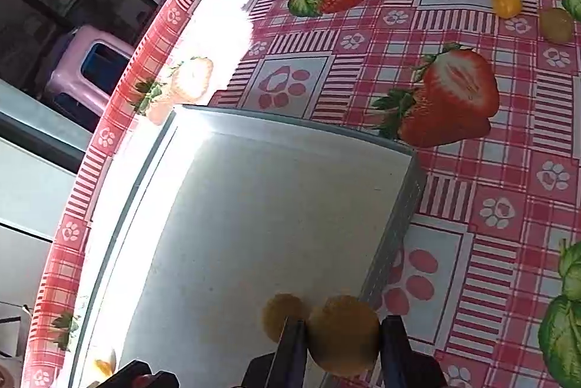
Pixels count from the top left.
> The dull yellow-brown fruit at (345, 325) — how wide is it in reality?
0.9 in
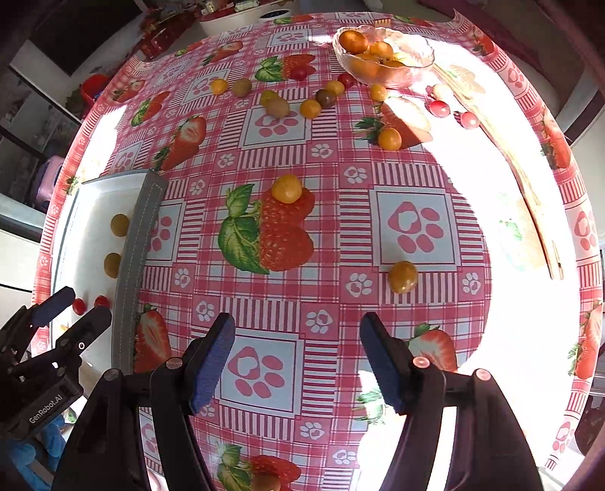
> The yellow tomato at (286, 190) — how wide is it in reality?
0.9 in
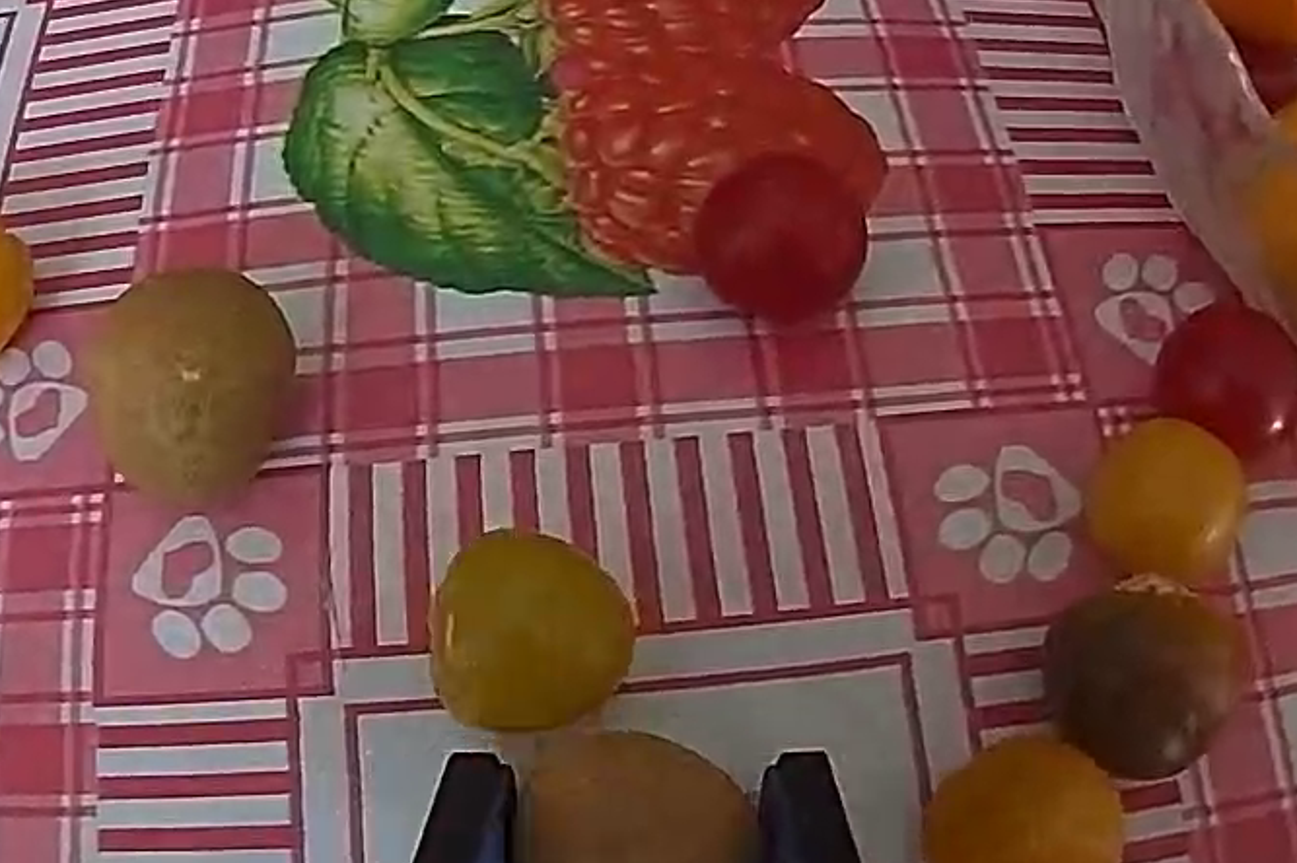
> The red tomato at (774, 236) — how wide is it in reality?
0.8 in
